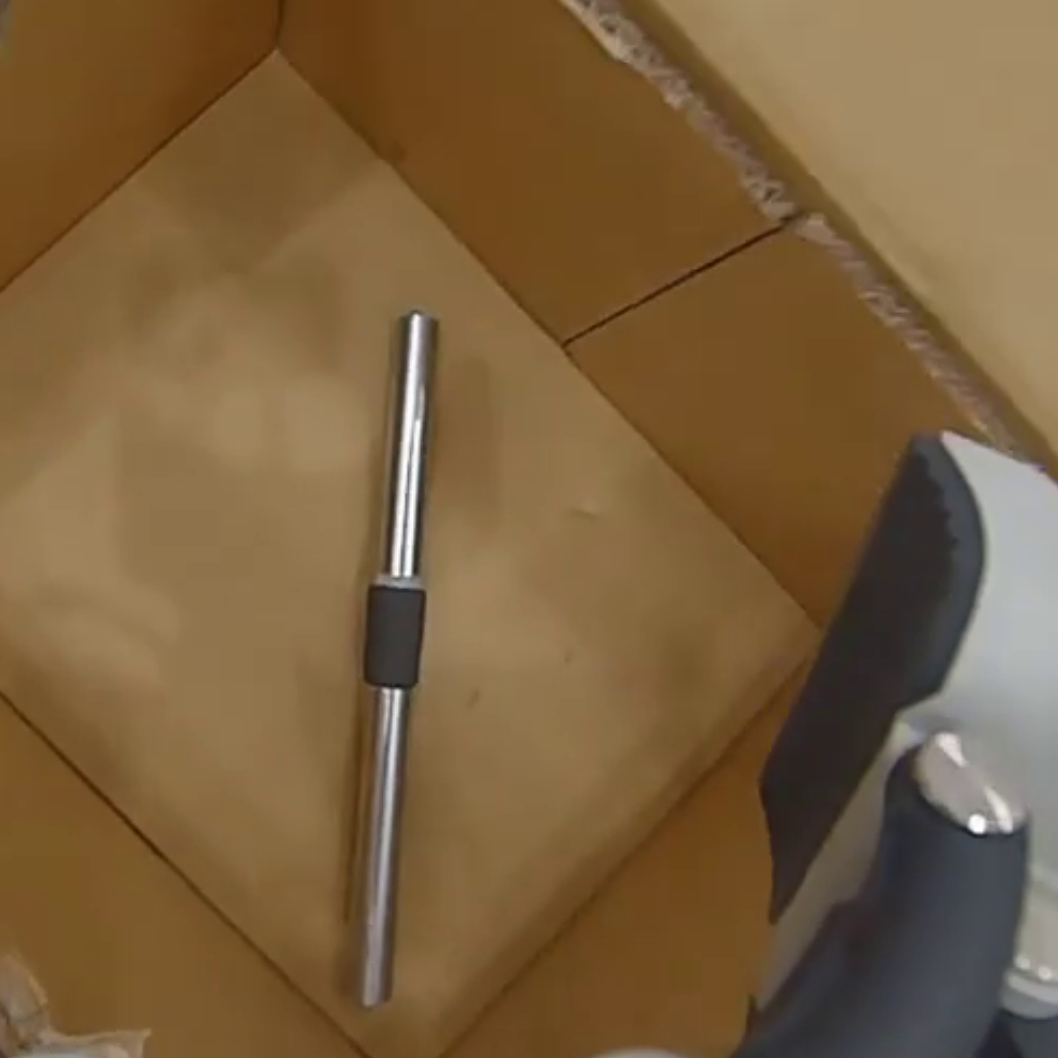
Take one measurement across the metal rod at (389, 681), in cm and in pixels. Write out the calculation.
Real size ≈ 22.4 cm
Edges: (366, 1007), (416, 311)
Apparent size = √((416 - 366)² + (1007 - 311)²) = 698 px
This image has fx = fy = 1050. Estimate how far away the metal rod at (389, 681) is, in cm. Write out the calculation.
Depth = focal length · real size / apparent size = 1050 · 22.4 / 698 = 33.7 cm
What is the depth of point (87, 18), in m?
0.250
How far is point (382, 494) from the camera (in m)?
0.363
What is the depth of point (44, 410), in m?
0.350
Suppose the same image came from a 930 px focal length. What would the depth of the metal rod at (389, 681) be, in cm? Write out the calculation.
Depth = focal length · real size / apparent size = 930 · 22.4 / 698 = 29.8 cm
